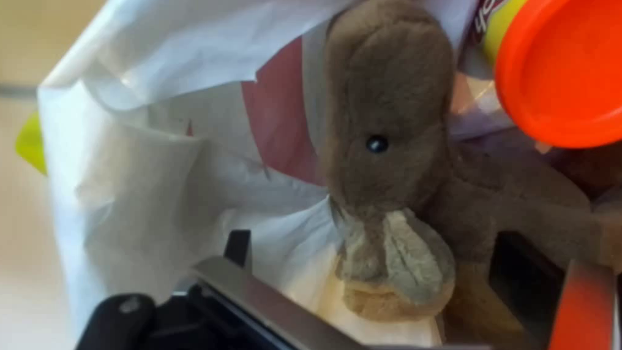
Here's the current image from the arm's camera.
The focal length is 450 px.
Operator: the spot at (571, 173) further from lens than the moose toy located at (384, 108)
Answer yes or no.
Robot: Yes
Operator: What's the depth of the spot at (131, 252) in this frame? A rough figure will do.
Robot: 0.12 m
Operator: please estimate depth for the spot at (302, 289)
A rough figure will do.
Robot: 0.17 m
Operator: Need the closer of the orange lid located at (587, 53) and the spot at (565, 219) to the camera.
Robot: The orange lid located at (587, 53)
